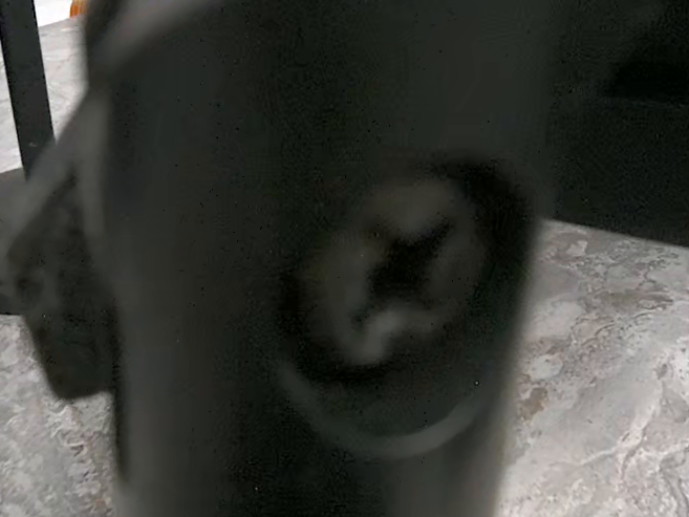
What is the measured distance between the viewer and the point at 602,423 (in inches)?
9.90

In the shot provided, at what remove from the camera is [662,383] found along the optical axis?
27.2 cm

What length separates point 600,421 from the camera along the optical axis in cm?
25.3

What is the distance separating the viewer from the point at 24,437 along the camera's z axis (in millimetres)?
230

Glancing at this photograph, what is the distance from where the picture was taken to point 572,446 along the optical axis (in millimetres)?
241

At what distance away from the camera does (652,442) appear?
9.63 inches

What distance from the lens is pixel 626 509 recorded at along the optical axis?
8.64 inches

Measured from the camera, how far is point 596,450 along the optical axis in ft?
0.790

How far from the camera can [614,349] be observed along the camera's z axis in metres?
0.288
